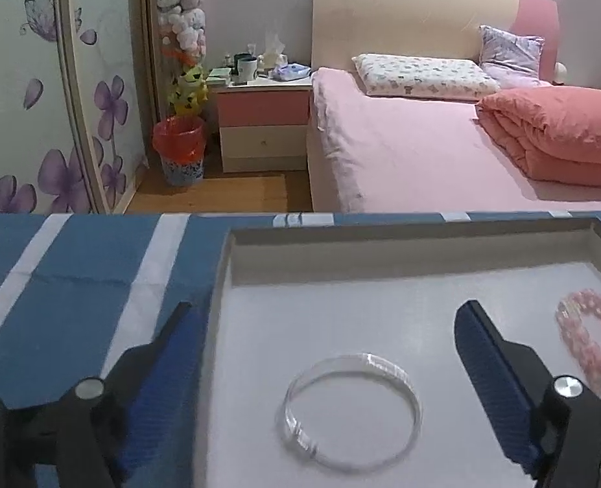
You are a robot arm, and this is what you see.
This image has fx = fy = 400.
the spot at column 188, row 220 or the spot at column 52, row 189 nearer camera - the spot at column 188, row 220
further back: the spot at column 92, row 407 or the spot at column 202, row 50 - the spot at column 202, row 50
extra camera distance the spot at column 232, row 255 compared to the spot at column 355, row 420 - 3.3 in
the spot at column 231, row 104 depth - 68.8 in
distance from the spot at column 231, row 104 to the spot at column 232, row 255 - 64.1 in
